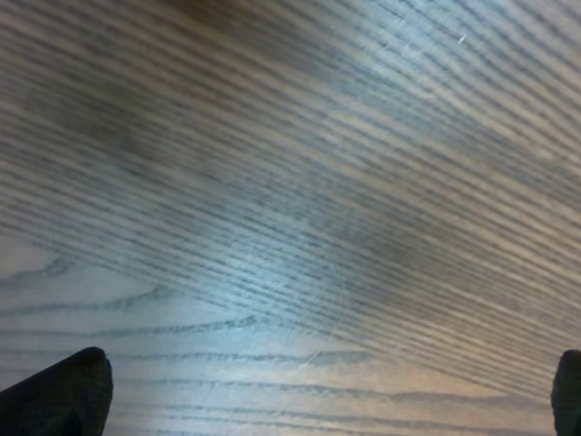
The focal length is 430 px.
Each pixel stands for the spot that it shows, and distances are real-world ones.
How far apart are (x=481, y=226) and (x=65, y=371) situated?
0.12 metres

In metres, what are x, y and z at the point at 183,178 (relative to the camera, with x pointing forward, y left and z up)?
(0.129, 0.031, 0.012)

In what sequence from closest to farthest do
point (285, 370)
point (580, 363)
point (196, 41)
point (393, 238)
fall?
1. point (580, 363)
2. point (196, 41)
3. point (393, 238)
4. point (285, 370)

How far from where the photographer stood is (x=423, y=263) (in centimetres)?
14.4

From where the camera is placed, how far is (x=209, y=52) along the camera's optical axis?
114mm

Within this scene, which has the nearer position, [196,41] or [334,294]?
[196,41]

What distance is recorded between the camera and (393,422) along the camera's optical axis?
179mm

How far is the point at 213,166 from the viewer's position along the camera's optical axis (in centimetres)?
12.8

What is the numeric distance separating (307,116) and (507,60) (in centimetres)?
5.9

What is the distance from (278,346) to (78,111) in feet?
0.33

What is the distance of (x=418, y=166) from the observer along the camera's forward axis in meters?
0.13

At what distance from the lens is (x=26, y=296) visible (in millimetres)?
146

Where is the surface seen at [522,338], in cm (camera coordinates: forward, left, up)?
(16.1, -9.3, -4.8)

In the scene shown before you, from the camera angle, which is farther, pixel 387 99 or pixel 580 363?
pixel 387 99

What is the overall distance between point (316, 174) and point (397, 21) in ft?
0.16

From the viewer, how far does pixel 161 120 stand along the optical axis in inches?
4.78

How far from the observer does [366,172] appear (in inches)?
5.09

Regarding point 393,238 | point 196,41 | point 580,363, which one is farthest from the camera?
point 393,238

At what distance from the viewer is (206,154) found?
0.414 feet

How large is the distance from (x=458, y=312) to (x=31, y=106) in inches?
5.97

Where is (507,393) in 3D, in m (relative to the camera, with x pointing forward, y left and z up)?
(0.174, -0.094, -0.076)

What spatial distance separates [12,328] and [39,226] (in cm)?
4.3

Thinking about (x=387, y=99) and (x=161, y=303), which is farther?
(x=161, y=303)
